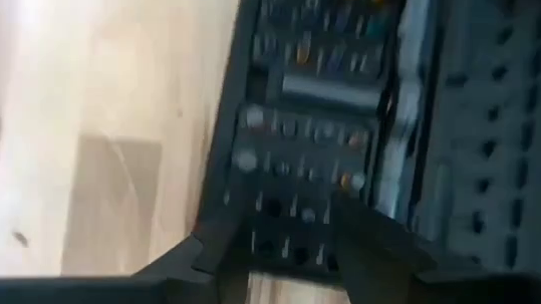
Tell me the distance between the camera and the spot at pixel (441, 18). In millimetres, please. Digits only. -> 158
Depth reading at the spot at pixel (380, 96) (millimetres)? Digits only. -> 152
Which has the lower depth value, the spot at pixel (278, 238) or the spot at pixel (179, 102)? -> spot at pixel (278, 238)
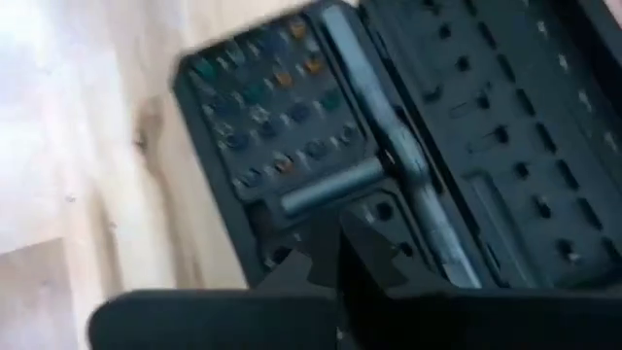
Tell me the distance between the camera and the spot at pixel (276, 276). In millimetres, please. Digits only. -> 63
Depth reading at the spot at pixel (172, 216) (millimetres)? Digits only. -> 151
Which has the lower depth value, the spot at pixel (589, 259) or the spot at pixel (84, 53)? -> spot at pixel (589, 259)
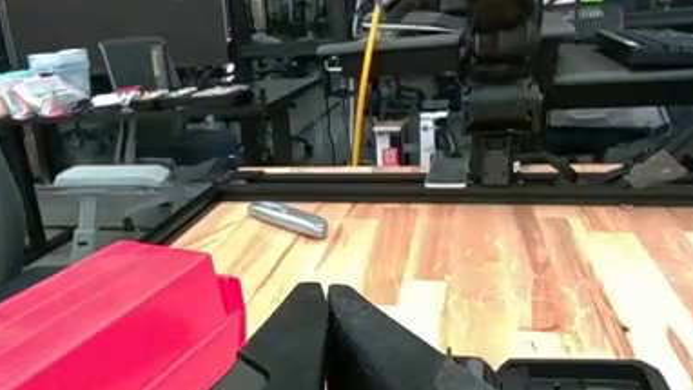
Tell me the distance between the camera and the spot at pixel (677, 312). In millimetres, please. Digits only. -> 435
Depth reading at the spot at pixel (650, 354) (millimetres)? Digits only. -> 390
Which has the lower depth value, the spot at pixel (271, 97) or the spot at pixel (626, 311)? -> spot at pixel (626, 311)
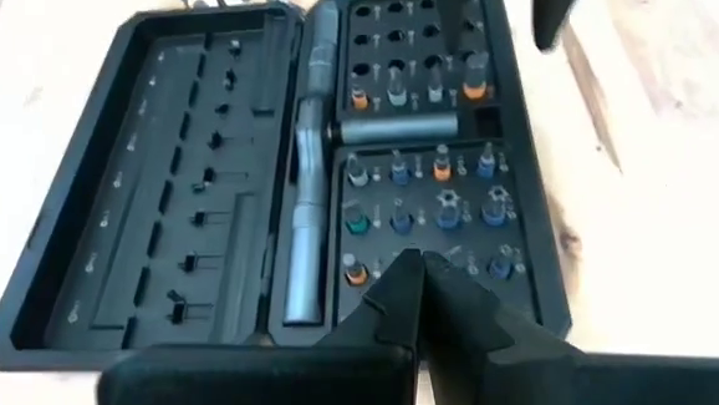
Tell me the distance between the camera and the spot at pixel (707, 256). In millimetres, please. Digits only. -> 135
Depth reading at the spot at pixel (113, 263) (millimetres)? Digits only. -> 156
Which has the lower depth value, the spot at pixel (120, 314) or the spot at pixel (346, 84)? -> spot at pixel (120, 314)
